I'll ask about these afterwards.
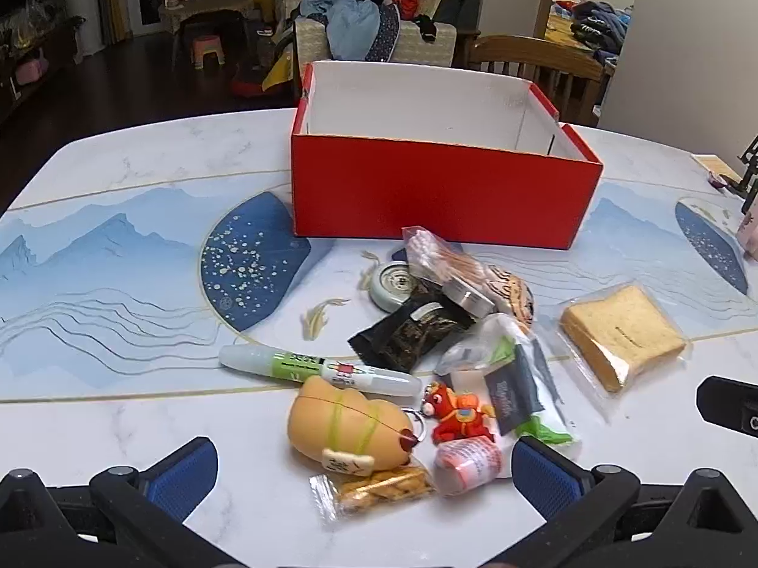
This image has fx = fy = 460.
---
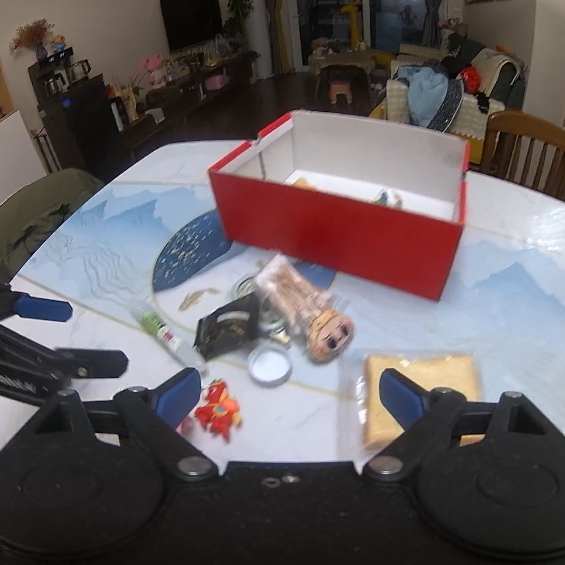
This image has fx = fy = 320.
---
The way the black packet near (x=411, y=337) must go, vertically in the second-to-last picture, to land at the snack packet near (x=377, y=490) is down.
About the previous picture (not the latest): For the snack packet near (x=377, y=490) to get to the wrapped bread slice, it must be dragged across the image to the right.
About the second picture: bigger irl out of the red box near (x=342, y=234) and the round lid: the red box
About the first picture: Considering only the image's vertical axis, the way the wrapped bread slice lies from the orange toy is up.
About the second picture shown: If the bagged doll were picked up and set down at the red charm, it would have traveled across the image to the left.
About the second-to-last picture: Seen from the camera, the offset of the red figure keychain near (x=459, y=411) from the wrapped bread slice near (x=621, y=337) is 15 centimetres left, 5 centimetres down and 5 centimetres back.
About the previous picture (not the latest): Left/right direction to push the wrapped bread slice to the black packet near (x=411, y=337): left.
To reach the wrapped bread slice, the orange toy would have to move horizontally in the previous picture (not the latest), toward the right.
